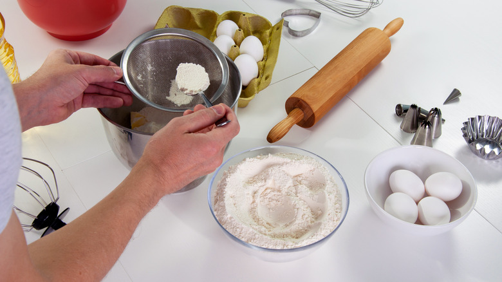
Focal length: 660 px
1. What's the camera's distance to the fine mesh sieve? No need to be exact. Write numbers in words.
one hundred seven centimetres
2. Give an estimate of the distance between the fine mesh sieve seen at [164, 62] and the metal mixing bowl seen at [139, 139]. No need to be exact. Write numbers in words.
nineteen centimetres
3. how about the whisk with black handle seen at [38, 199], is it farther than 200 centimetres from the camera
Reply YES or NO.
NO
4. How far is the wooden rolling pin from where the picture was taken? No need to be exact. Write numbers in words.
one hundred twelve centimetres
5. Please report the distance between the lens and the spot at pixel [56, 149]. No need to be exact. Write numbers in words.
one hundred six centimetres
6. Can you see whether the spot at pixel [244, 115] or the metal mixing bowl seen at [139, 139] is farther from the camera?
the spot at pixel [244, 115]
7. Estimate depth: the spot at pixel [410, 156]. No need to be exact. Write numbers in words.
one hundred one centimetres
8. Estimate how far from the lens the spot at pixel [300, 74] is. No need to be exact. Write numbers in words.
one hundred twenty-one centimetres
